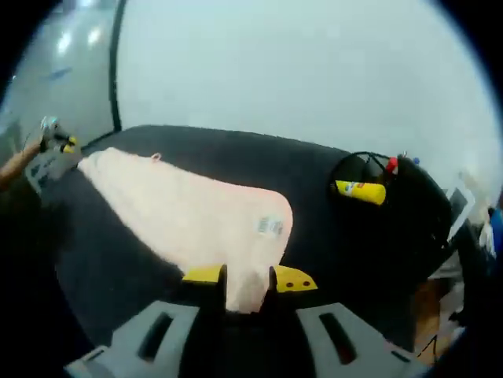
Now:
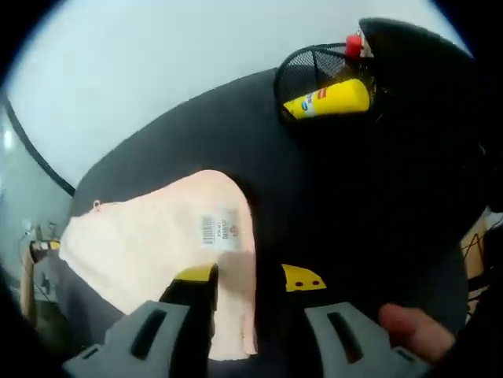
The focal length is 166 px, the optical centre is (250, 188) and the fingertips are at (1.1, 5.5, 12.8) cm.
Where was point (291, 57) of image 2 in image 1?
[355, 154]
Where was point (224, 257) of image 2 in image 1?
[269, 242]
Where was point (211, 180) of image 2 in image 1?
[275, 200]
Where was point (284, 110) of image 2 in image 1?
[334, 184]
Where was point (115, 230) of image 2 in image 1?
[171, 186]
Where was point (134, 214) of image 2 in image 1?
[199, 186]
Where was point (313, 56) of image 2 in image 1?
[368, 159]
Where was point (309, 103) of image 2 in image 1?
[350, 187]
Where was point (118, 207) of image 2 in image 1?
[182, 173]
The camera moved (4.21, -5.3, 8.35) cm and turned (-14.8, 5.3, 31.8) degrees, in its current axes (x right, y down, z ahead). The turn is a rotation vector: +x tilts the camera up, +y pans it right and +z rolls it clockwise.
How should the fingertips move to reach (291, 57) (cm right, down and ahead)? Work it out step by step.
Same point in image 1: (355, 154)
Lens distortion: too large to triangulate
Depth by eye ≈ 14.5 cm
Right of the camera ≈ 4.8 cm
Down from the camera ≈ -15.3 cm
Offset = (right, down, depth) - fingertips = (4.8, -15.3, 14.5) - (1.1, 5.5, 12.8) = (3.7, -20.8, 1.7) cm
Between the fingers? no
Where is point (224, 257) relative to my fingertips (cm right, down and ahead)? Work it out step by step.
Same point in image 1: (269, 242)
Lens distortion: small
Without the rotation = (269, 242) rotated by (14.8, -5.3, -31.8) degrees = (267, 186)
Shift in y = 186 - 257 = -71 px
Pixels from centre = 186 - 188 = -2 px
Depth = (focal length * move down - pixels from centre * move ahead) / shift = (166 * (-5.3) - (-2) * 8.35) / (-71) = (-879.8 - (-16.7)) / (-71) = -863.1 / (-71) = 12.2 cm
Right of the camera ≈ -2.1 cm
Down from the camera ≈ 5.5 cm
Offset = (right, down, depth) - fingertips = (-2.1, 5.5, 12.2) - (1.1, 5.5, 12.8) = (-3.2, 0.0, -0.6) cm
Between the fingers? maybe
